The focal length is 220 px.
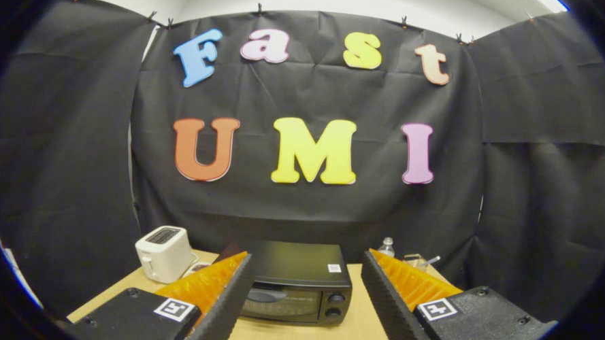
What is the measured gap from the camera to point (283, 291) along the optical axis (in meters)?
0.39

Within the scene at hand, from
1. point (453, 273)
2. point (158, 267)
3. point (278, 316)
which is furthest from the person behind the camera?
point (453, 273)

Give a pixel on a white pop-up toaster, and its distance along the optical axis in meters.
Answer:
(164, 252), 0.518 meters

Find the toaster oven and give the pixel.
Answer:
[297,285]

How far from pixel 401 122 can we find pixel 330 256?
2.378 ft

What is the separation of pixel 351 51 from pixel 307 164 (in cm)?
67.2

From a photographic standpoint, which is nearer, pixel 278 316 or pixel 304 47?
pixel 278 316

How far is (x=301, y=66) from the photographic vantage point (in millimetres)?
902

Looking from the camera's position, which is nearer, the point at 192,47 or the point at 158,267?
the point at 158,267

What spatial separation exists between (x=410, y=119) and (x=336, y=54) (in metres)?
0.49

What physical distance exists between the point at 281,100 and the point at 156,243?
0.80 meters

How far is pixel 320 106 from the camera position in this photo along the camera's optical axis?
904 mm

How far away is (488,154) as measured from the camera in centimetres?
83.3

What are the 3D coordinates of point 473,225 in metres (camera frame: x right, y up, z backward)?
(0.904, -0.340, -0.857)

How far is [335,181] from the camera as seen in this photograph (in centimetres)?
89.1

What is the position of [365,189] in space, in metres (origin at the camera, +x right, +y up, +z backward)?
(0.261, -0.092, -0.880)

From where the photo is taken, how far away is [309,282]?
0.41 metres

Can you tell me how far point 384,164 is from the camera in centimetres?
88.7

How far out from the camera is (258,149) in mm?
899

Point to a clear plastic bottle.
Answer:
(386,247)
